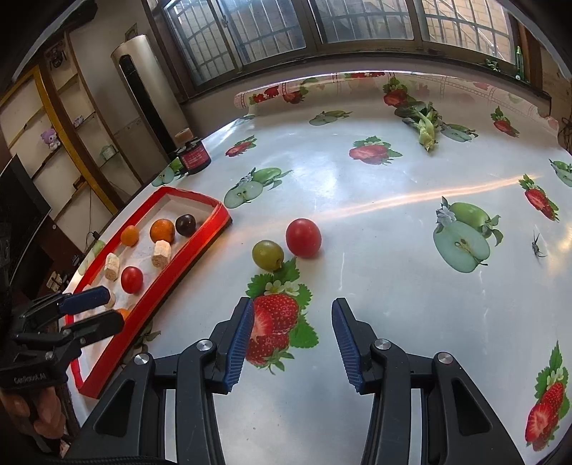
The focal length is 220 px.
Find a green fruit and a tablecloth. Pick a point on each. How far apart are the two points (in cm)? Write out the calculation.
Green fruit: at (268, 255), depth ≈ 18.1 cm
Tablecloth: at (393, 186), depth ≈ 22.1 cm
Gap in the image plane ≈ 15.2 cm
Depth gap = 22.1 - 18.1 = 4.0 cm
Total distance = √(gap in the image plane² + depth gap²) = √(15.2² + 4.0²) = 15.7 cm
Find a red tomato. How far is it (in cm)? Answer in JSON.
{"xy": [303, 238], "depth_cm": 17.5}
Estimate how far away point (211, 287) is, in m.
0.201
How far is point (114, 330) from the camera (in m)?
0.109
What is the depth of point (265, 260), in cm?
18.2
